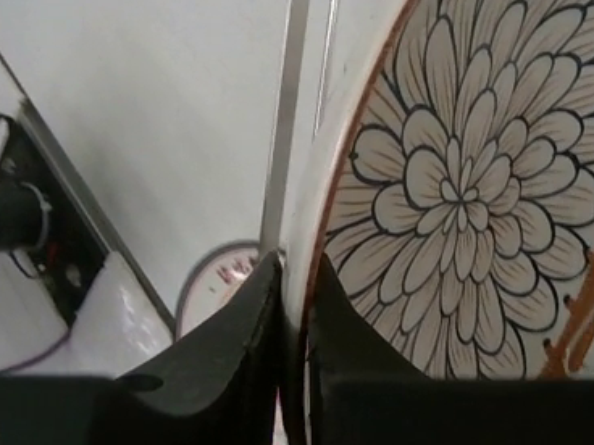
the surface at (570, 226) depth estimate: 9 inches
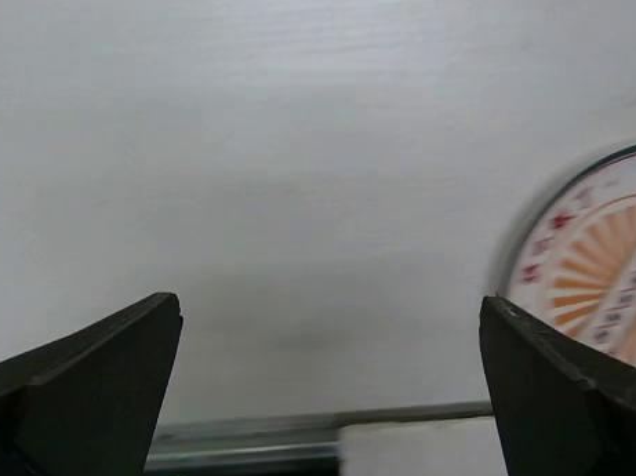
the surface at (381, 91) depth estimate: 11 inches
